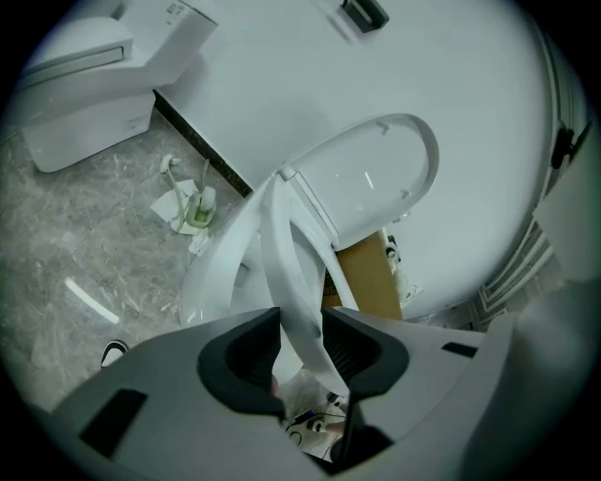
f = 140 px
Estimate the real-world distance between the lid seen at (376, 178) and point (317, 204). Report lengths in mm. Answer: 230
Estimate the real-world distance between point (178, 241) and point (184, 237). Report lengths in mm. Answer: 32
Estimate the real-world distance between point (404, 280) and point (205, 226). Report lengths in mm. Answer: 997
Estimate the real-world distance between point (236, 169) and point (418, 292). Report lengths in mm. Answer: 2360
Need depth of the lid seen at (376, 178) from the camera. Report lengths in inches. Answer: 17.4
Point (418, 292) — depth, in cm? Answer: 150.4
